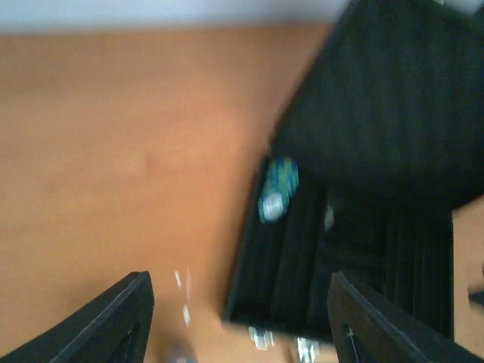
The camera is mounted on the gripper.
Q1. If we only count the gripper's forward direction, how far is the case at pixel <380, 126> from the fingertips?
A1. 24.1 centimetres

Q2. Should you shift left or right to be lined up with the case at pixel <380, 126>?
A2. right

